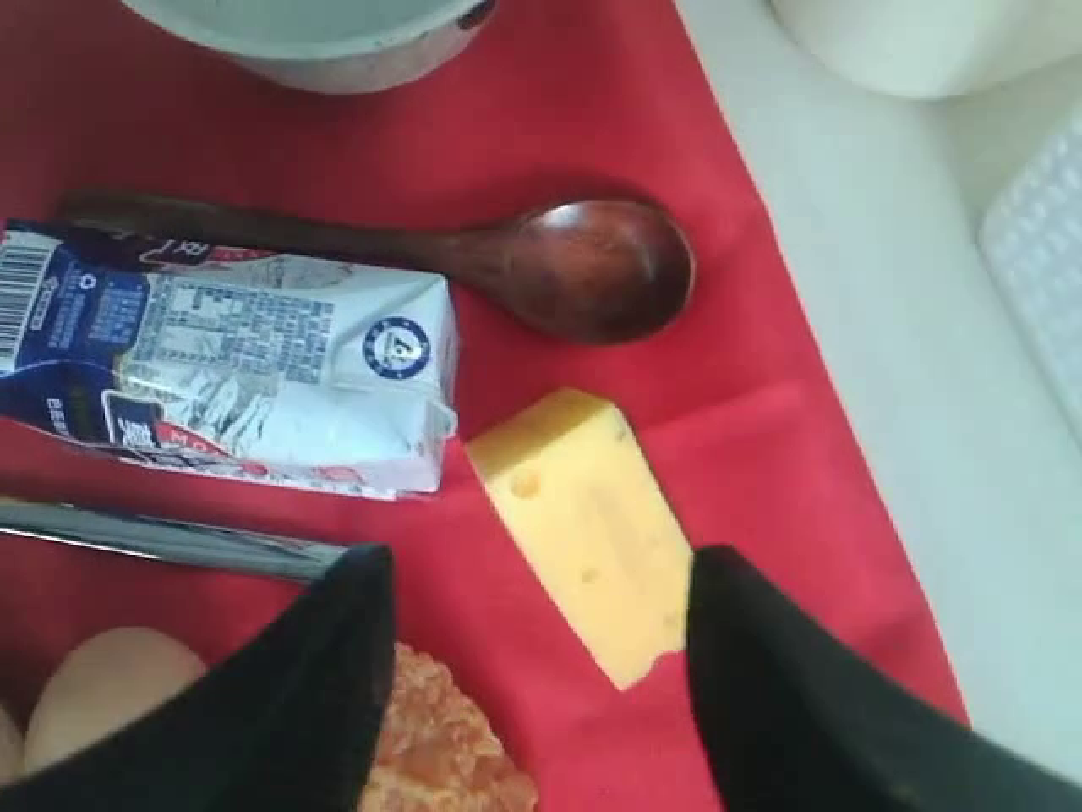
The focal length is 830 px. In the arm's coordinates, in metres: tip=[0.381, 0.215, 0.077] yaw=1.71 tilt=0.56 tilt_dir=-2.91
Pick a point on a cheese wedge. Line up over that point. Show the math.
Cheese wedge: pixel (584, 525)
Going straight down, the gripper lands at: (555, 585)
Error right in the image: about 0.007 m
Error up in the image: about 0.013 m
Image right, in the arm's axes = (cos(yaw), sin(yaw)) = (cos(1.71), sin(1.71)) = (-0.139, 0.990)
Image up, in the arm's axes = (-sin(yaw), cos(yaw)) = (-0.990, -0.139)
Move = error right * image right + error up * image up = 0.007 * (-0.139, 0.990) + 0.013 * (-0.990, -0.139) = (-0.014, 0.005) m
Target = tip + move = (0.381, 0.215) + (-0.014, 0.005) = (0.367, 0.220) m
Length of the move = sqrt((-0.014)^2 + 0.005^2) = 0.015 m
Lined up before moving (within 0.02 m)? 0.015 < 0.02, so yes
